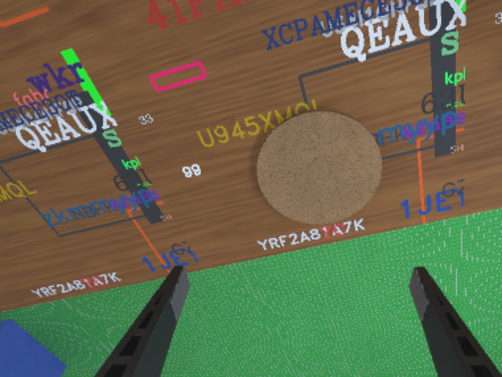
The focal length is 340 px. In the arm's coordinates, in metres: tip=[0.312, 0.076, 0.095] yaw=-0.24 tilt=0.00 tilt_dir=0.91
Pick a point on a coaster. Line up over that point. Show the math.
Coaster: at (319, 167)
Going straight down, the gripper lands at: (299, 160)
Error right in the image ≈ 0.014 m
Error up in the image ≈ -0.006 m
Image right, in the arm's axes = (cos(yaw), sin(yaw)) = (cos(-0.24), sin(-0.24)) = (0.971, -0.238)
Image up, in the arm's axes = (-sin(yaw), cos(yaw)) = (0.238, 0.971)
Move = error right · image right + error up · image up = 0.014 · (0.971, -0.238) + (-0.006) · (0.238, 0.971) = (0.012, -0.009) m
New position = tip + move = (0.312, 0.076) + (0.012, -0.009) = (0.324, 0.067) m
Length of the move = √(0.012² + (-0.009)²) = 0.015 m
Lined up before moving (within 0.02 m)? 0.015 < 0.02, so yes
